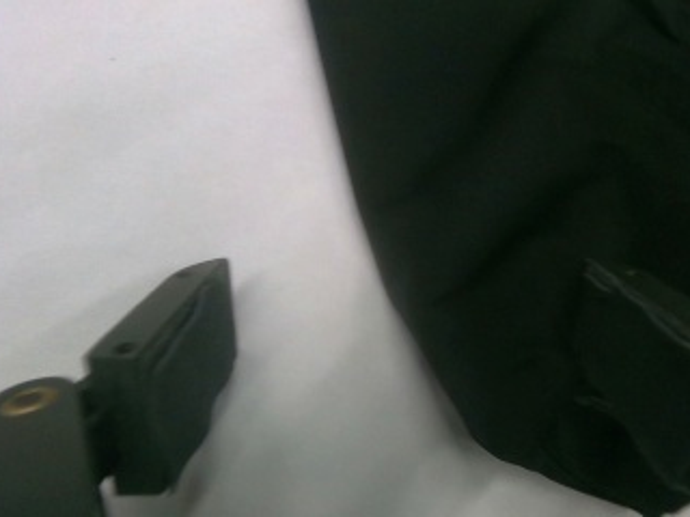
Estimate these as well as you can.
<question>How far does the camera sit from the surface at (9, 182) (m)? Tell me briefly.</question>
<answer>The surface at (9, 182) lies at roughly 0.111 m from the camera.</answer>
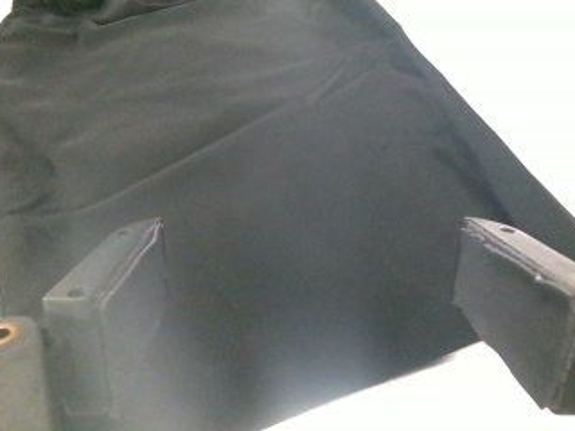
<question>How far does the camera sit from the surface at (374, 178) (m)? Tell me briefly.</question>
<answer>The surface at (374, 178) lies at roughly 0.177 m from the camera.</answer>
